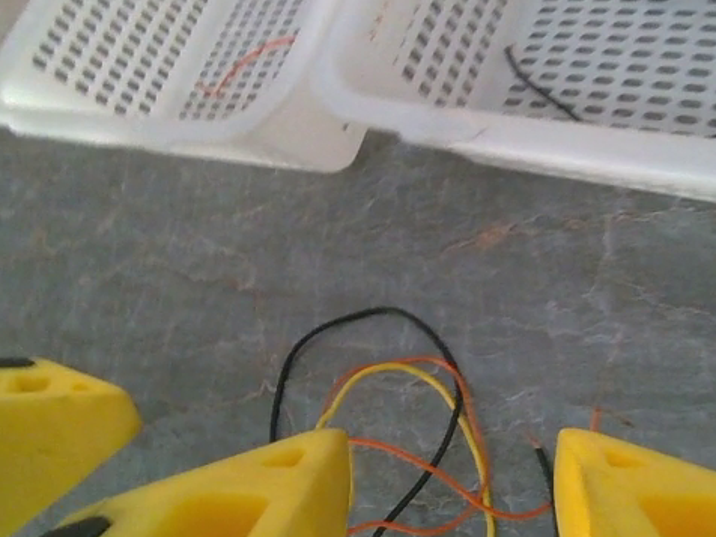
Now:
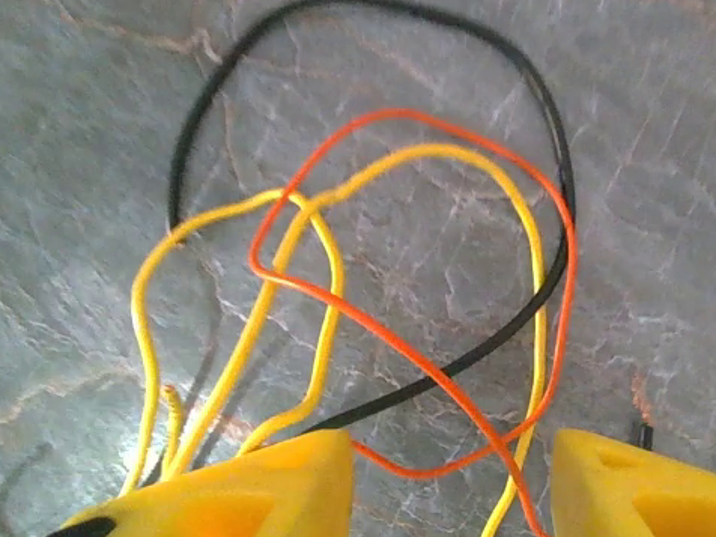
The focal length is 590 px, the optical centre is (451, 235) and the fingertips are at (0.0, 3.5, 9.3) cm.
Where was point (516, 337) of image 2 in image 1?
[458, 442]
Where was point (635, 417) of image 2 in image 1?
[537, 449]
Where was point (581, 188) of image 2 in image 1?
[454, 352]
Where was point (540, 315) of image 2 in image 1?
[463, 423]
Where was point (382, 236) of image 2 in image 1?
[377, 429]
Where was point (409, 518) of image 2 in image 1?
out of view
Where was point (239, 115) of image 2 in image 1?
[293, 409]
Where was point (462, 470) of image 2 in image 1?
[465, 529]
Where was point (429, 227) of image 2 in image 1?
[395, 411]
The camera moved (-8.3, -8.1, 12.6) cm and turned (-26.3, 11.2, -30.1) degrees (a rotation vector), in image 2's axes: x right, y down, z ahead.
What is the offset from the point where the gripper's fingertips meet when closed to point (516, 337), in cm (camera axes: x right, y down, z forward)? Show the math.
Same point in image 1: (458, 442)
Lens distortion: small
Without the rotation = (458, 442) rotated by (26.3, -11.2, 30.1) degrees = (313, 122)
Disparity in y = 122 - 337 = -215 px
Pixels from centre = 122 - 235 = -113 px
Depth = (focal length * move down - pixels from centre * move ahead) / disparity = (590 * (-8.1) - (-113) * 12.6) / (-215) = (-4779 - (-1423.8)) / (-215) = -3355.2 / (-215) = 15.6 cm
Right of the camera = (x - centre x) * depth / focal length = (516 - 451) * 15.6 / 590 = 1.7 cm
Down from the camera = (y - centre y) * depth / focal length = (337 - 235) * 15.6 / 590 = 2.7 cm
Offset = (right, down, depth) - fingertips = (1.7, 2.7, 15.6) - (0.0, 3.5, 9.3) = (1.7, -0.8, 6.3) cm
Is that point where the fingertips would close? no
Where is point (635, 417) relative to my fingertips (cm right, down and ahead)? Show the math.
Same point in image 1: (537, 449)
Lens distortion: small
Without the rotation = (537, 449) rotated by (26.3, -11.2, 30.1) degrees = (379, 164)
Disparity in x = 379 - 635 = -256 px
Pixels from centre = 379 - 451 = -72 px
Depth = (focal length * move right - pixels from centre * move ahead) / disparity = (590 * (-8.3) - (-72) * 12.6) / (-256) = (-4897 - (-907.2)) / (-256) = -3989.8 / (-256) = 15.6 cm
Right of the camera = (x - centre x) * depth / focal length = (635 - 451) * 15.6 / 590 = 4.9 cm
Down from the camera = (y - centre y) * depth / focal length = (417 - 235) * 15.6 / 590 = 4.8 cm
Offset = (right, down, depth) - fingertips = (4.9, 4.8, 15.6) - (0.0, 3.5, 9.3) = (4.9, 1.3, 6.3) cm
Is that point where the fingertips would close? no
